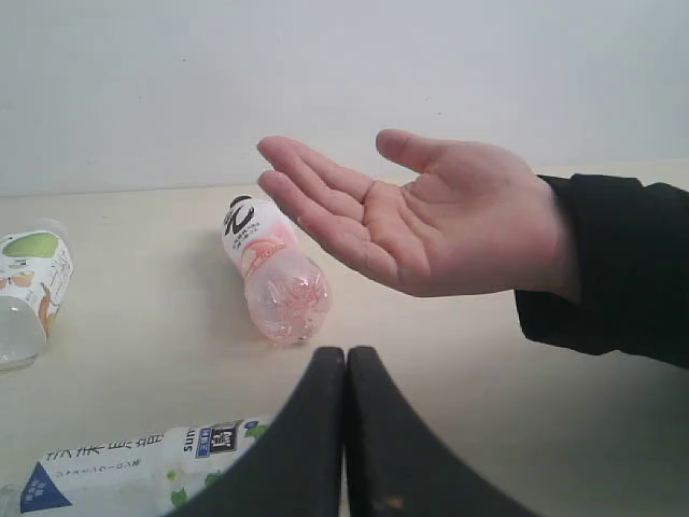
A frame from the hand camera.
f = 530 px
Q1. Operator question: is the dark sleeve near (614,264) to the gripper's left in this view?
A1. No.

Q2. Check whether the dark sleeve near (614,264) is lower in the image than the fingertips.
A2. No.

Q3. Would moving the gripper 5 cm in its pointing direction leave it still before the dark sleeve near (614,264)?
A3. Yes.

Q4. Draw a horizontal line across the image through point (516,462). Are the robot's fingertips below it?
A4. No.

